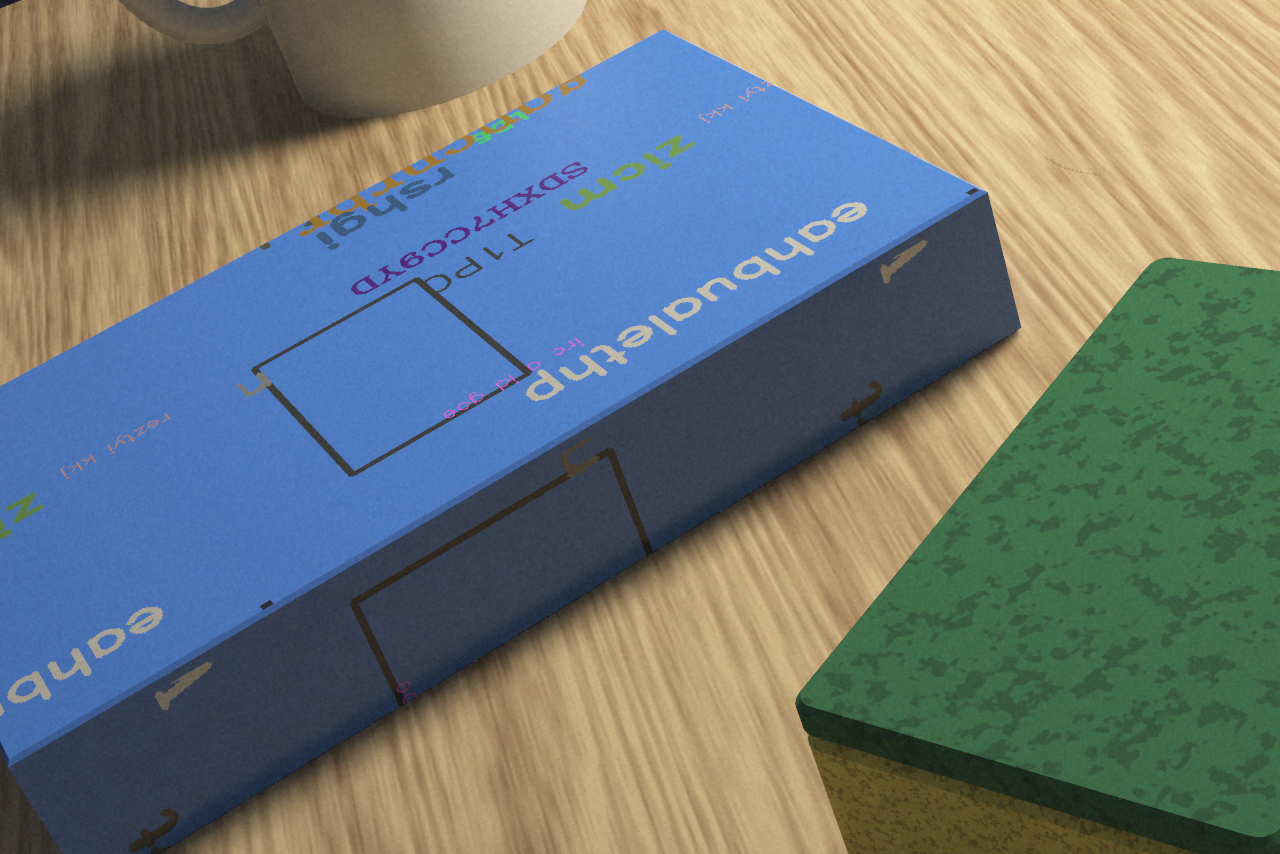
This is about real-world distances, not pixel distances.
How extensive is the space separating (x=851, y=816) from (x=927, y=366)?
0.405 feet

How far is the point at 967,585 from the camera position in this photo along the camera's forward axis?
12.69 inches

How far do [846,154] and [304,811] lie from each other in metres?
0.163

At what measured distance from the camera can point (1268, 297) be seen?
35.6 cm

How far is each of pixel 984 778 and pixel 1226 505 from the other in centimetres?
5.7

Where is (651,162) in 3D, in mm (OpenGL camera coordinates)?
(2, 54, -460)

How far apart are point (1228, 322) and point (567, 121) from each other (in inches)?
7.01

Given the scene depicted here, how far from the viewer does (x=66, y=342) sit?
54.7 cm

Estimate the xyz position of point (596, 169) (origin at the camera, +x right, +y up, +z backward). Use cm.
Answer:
(-0.9, 5.3, -46.5)

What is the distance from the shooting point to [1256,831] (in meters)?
0.271

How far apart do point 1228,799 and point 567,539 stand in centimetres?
15.1

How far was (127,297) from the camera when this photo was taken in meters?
0.556

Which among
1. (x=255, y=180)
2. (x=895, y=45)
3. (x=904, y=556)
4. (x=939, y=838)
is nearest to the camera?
(x=939, y=838)

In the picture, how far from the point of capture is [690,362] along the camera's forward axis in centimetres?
39.7

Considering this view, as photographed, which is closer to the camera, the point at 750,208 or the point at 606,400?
the point at 606,400

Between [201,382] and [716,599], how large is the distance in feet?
0.385

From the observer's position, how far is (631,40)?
23.14 inches

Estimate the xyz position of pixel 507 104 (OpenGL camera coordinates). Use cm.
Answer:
(-3.4, 8.2, -57.9)

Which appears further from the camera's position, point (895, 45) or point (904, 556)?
point (895, 45)

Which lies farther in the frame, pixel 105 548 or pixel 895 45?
pixel 895 45

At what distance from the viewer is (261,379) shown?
0.437 meters

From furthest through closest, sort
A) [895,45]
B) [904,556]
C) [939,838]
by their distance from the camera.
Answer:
[895,45] → [904,556] → [939,838]

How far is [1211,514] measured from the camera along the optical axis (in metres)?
0.319
